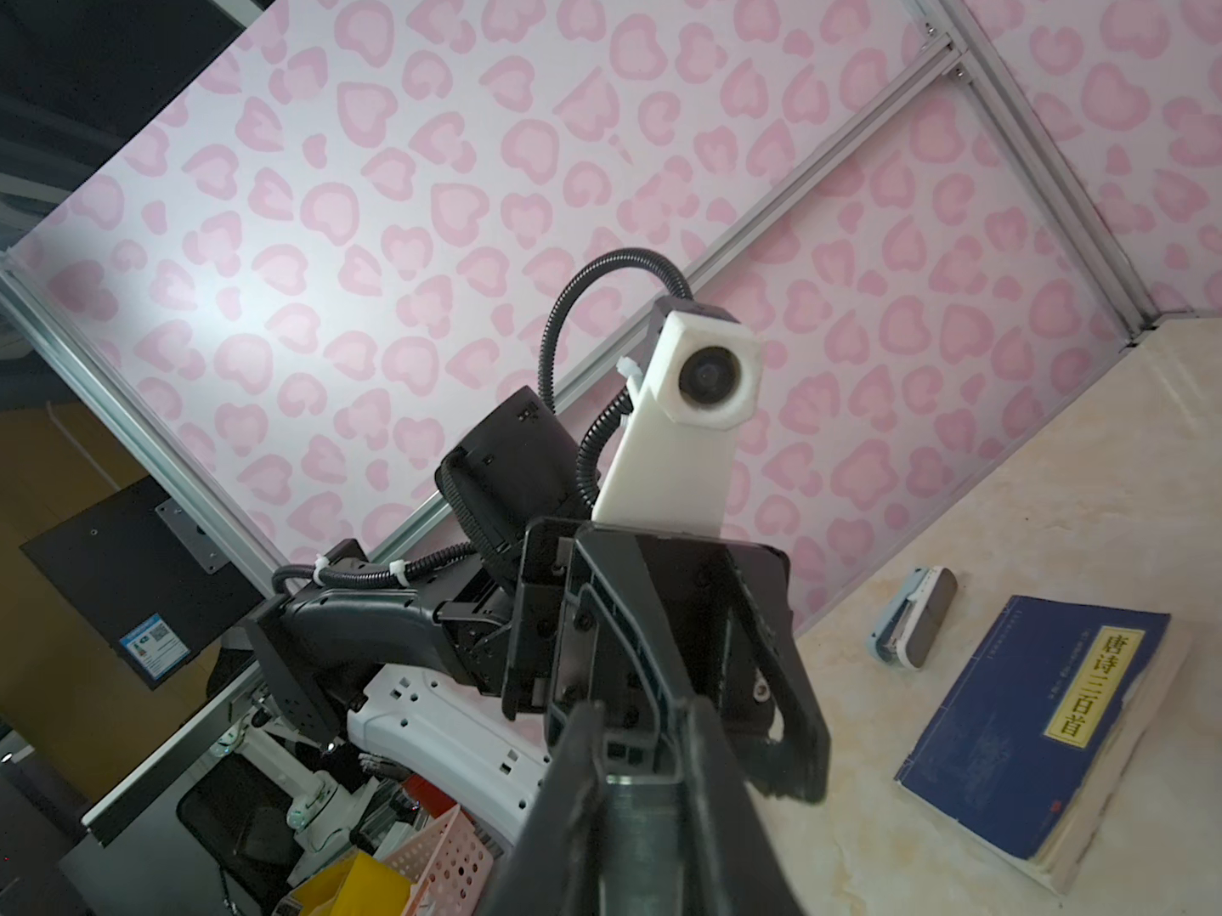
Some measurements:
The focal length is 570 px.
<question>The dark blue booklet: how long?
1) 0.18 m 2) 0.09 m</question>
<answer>1</answer>
